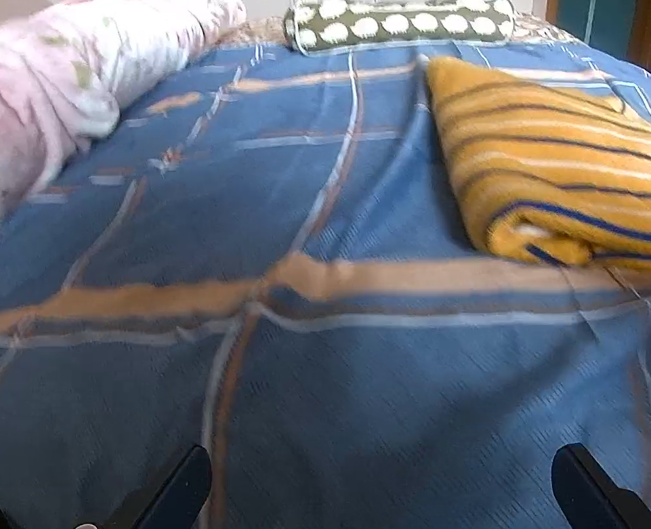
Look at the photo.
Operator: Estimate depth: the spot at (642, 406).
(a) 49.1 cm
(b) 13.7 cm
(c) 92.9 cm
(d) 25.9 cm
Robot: (b)
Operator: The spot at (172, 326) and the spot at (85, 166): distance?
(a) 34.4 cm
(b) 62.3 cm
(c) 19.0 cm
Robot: (a)
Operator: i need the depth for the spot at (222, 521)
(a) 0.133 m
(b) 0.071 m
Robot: (a)
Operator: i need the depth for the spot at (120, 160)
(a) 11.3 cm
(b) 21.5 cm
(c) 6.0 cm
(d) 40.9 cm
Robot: (d)
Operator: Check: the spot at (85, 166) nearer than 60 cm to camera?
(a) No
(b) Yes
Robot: (b)
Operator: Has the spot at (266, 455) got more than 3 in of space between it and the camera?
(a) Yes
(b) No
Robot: (a)
